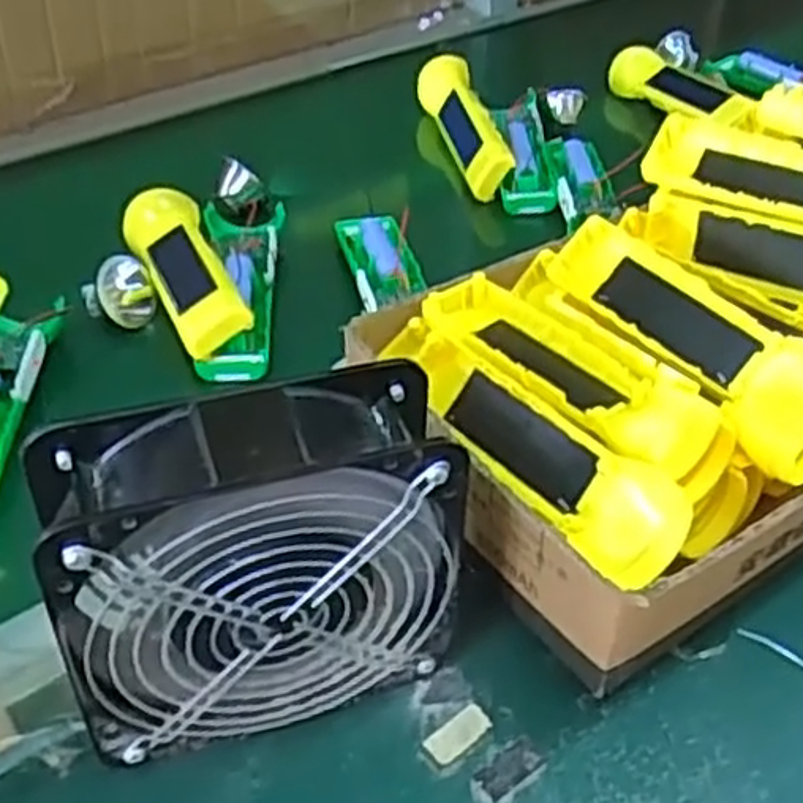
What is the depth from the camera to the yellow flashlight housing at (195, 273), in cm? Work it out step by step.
Edges: (141, 191), (226, 343)
True size across the view ≈ 11.0 cm
Size in the image = √((226 - 141)² + (343 - 191)²) = 174 px
Focal length ≈ 1030 px
Depth = focal length × true size / size in the image = 1030 × 11.0 / 174 = 65.1 cm
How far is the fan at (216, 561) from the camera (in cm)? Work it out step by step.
Edges: (33, 570), (467, 485)
True size across the view ≈ 17.7 cm
Size in the image = √((467 - 33)² + (570 - 485)²) = 442 px
Depth = focal length × true size / size in the image = 1030 × 17.7 / 442 = 41.2 cm
